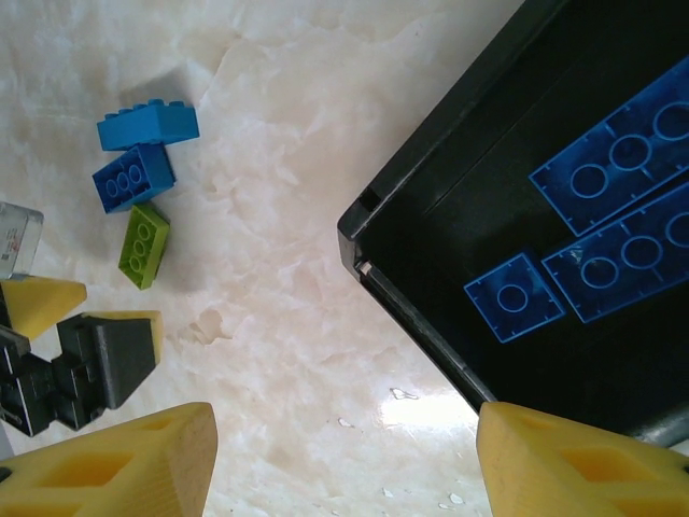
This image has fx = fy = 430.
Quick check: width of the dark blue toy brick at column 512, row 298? 3.0 cm
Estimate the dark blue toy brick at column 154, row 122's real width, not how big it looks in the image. 2.3 cm
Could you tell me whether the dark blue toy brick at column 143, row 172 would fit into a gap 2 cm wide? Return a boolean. false
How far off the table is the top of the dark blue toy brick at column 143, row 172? 2.3 cm
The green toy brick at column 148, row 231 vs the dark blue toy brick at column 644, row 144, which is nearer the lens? the dark blue toy brick
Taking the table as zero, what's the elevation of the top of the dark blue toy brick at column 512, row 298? 2.6 cm
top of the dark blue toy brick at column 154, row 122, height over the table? 3.2 cm
